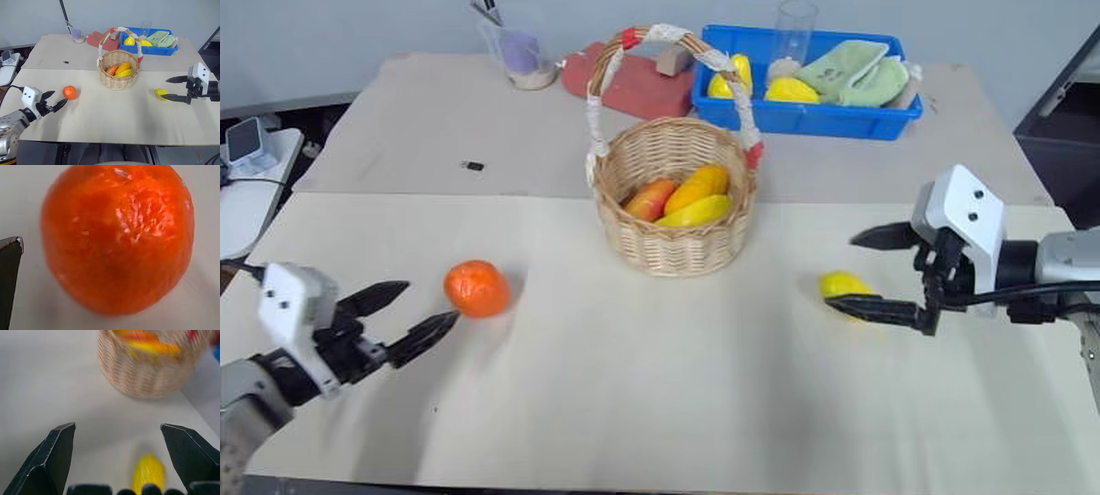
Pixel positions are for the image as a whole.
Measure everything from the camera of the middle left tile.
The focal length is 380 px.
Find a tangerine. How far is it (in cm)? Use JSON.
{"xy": [118, 231], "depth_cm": 13.7}
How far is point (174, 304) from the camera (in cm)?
18.4
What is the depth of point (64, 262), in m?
0.15
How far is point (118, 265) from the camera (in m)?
0.14
